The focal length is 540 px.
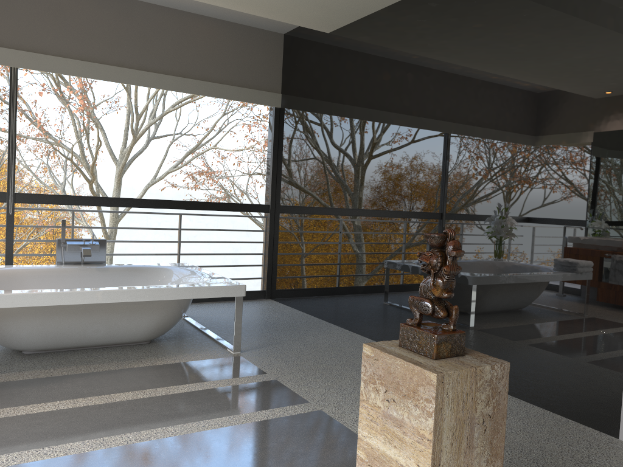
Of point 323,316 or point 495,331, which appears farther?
point 323,316

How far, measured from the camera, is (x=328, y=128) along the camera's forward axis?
17.1 ft

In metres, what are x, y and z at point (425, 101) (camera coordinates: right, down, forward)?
(0.86, -0.95, 4.05)

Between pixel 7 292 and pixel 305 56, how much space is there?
3.69 metres

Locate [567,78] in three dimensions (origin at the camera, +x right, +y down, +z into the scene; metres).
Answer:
(1.45, -0.85, 3.05)

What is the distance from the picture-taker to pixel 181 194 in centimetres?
734

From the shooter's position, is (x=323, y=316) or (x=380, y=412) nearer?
(x=380, y=412)

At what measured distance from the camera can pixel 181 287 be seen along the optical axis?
370cm

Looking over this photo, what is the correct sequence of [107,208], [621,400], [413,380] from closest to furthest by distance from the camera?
[413,380]
[621,400]
[107,208]

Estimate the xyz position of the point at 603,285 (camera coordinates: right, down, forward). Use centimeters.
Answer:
(154, 30, 285)

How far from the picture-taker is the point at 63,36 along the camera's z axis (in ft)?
16.1

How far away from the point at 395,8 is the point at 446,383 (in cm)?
368

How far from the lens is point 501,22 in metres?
3.46

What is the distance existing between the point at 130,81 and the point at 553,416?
4544 mm

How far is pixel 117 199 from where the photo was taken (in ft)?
17.3

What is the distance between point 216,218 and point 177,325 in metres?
3.13

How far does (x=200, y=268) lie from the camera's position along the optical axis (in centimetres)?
473

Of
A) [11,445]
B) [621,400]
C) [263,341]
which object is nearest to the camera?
[11,445]

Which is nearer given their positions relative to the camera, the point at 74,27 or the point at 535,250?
the point at 535,250

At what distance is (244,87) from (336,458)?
14.3 feet

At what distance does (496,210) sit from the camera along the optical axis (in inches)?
136

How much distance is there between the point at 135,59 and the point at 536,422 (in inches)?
182

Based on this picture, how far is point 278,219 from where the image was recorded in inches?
238
